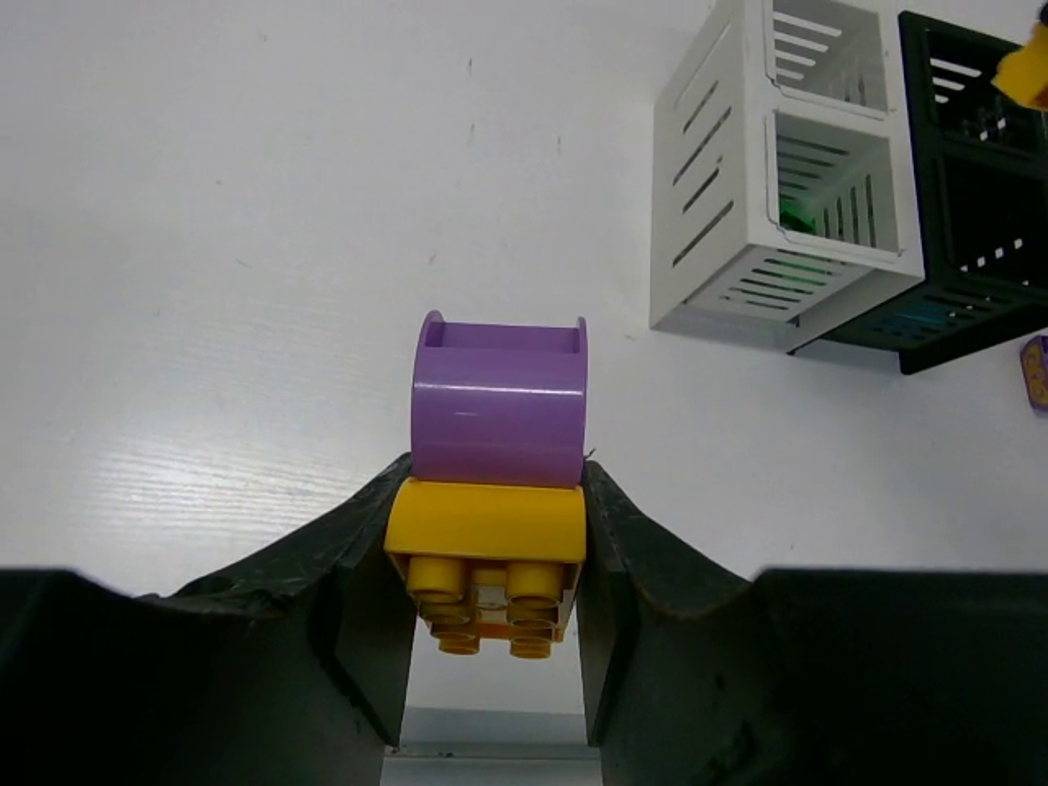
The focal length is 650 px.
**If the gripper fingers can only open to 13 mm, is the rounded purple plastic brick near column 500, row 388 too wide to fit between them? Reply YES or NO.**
YES

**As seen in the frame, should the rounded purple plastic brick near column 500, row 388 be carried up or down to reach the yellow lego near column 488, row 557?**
down

